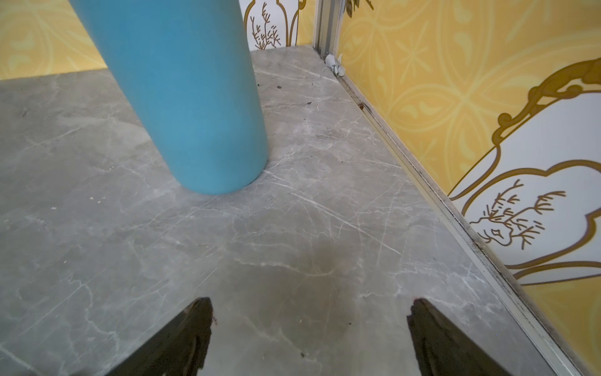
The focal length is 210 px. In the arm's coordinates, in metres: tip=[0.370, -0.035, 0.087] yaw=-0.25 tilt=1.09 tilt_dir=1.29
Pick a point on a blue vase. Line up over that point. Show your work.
Blue vase: pixel (182, 97)
Spot straight below the gripper: (297, 327)
Gap right in the picture: about -0.082 m
Gap up in the picture: about 0.111 m
Picture right, in the arm's axes = (cos(yaw), sin(yaw)) = (cos(-0.25), sin(-0.25)) = (0.969, -0.247)
Picture up, in the arm's axes = (-sin(yaw), cos(yaw)) = (0.247, 0.969)
Move = gap right * picture right + gap up * picture up = -0.082 * (0.969, -0.247) + 0.111 * (0.247, 0.969) = (-0.052, 0.128) m
Target = tip + move = (0.370, -0.035) + (-0.052, 0.128) = (0.318, 0.093) m
Length of the move = sqrt((-0.052)^2 + 0.128^2) = 0.138 m
Lined up before moving (within 0.02 m)? 0.138 >= 0.02, so no
